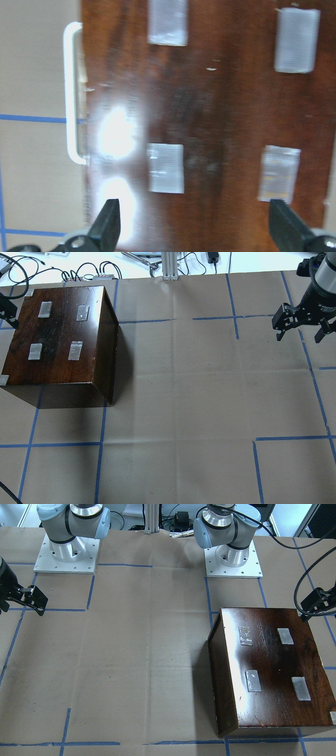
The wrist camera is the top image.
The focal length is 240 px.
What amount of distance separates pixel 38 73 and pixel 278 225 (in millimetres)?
456

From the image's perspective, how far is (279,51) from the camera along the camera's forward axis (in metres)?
0.231

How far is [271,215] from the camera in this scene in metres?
0.144

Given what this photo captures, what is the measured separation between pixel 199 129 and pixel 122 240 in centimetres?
14.5

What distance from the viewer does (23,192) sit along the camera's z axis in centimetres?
47.7

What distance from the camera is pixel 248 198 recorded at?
0.837ft

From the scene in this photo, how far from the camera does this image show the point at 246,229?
261 mm

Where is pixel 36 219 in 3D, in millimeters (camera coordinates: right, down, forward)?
(-265, 184, 485)

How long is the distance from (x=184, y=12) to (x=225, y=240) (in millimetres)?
235

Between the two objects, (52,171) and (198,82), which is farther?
(52,171)

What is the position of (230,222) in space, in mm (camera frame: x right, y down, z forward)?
(65, 102, 259)

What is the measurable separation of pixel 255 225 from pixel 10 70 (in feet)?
1.546

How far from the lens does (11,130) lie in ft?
1.507

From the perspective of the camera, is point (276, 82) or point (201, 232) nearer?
point (276, 82)

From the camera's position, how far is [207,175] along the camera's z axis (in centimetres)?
25.1

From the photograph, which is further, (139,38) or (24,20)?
(24,20)

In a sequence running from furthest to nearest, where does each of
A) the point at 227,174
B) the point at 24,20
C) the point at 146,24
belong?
1. the point at 24,20
2. the point at 227,174
3. the point at 146,24

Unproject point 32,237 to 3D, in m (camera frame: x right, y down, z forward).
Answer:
(-0.277, 0.225, 0.492)

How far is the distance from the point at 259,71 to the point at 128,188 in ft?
0.575

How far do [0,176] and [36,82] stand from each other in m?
0.200

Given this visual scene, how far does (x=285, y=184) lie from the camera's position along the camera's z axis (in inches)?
9.93

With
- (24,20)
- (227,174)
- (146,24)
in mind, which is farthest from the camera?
(24,20)

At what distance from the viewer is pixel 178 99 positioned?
0.239 m
